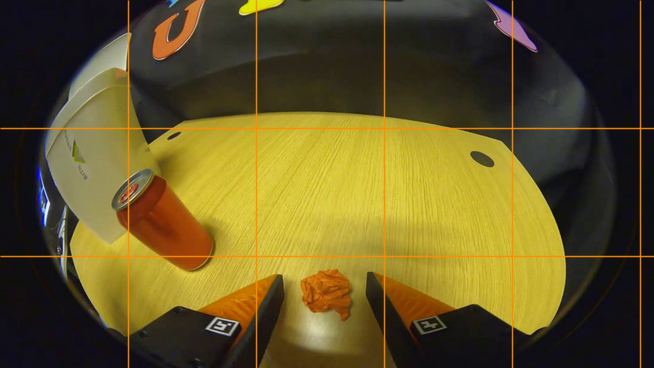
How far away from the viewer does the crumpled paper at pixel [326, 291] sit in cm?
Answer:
12.6 centimeters
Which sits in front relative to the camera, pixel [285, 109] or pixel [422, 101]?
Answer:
Pixel [422, 101]
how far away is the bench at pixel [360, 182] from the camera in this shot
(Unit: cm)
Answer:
24.6 centimeters
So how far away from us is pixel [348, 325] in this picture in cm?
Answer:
11.2 centimeters
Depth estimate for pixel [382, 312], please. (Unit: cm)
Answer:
9.2 centimeters
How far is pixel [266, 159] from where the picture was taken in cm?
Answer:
29.9 centimeters
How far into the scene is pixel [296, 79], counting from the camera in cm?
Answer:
37.7 centimeters
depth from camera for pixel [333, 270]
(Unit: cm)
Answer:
13.0 centimeters
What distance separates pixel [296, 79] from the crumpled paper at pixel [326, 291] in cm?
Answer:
45.0 centimeters
